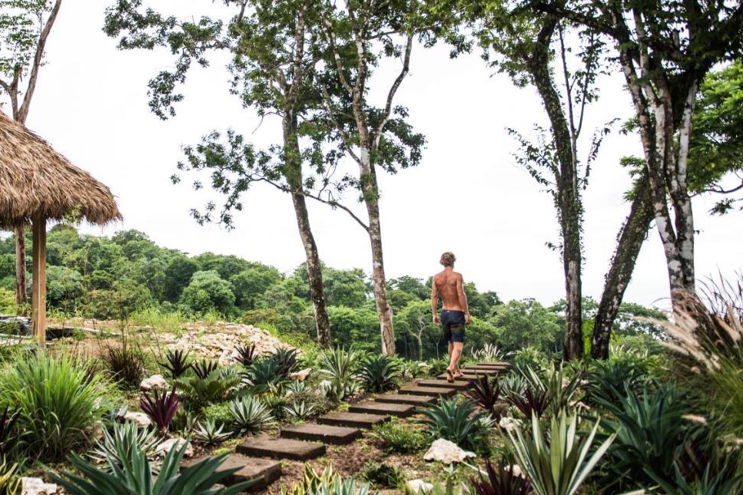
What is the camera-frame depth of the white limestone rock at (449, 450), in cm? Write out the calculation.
Opposite edges: (428, 448), (475, 457)
Real span parallel to the image plane ≈ 37.0 cm
Apparent span = sqrt((475 - 428)^2 + (457 - 448)^2) = 48 px
Focal length ≈ 630 px
Depth = focal length * real span / apparent span = 630 * 37.0 / 48 = 485.6 cm
